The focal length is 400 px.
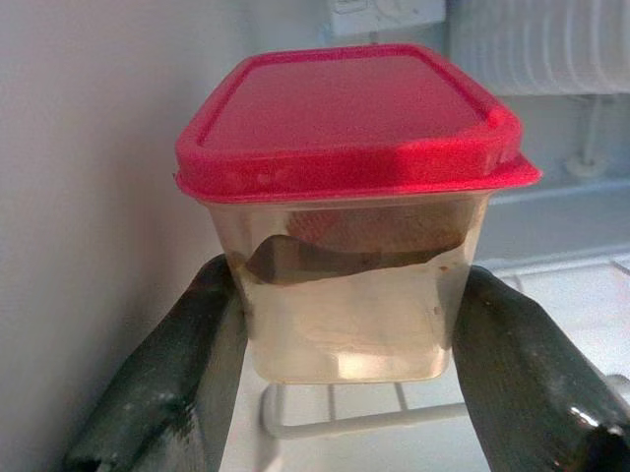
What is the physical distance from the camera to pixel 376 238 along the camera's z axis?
0.245 feet

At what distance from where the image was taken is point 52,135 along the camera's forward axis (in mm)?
69

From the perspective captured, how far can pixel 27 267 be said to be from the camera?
0.062 m

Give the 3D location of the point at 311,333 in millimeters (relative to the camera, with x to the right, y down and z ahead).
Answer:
(-2, 24, 96)

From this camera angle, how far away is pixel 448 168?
0.204 ft

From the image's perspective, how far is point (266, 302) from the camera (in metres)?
0.086

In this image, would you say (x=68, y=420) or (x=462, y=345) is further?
(x=462, y=345)

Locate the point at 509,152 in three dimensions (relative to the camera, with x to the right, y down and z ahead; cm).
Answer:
(3.0, -1.3, 6.4)

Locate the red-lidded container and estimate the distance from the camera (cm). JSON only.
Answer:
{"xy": [349, 210], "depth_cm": 6.8}

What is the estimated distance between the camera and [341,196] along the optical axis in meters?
0.064

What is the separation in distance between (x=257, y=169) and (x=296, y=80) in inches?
2.17

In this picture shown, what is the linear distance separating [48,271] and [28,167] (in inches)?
0.67

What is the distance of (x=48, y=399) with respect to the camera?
0.061m

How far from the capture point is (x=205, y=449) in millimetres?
66

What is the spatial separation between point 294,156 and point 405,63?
72 millimetres

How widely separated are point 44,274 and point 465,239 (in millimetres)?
72

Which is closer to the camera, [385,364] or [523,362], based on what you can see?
[523,362]
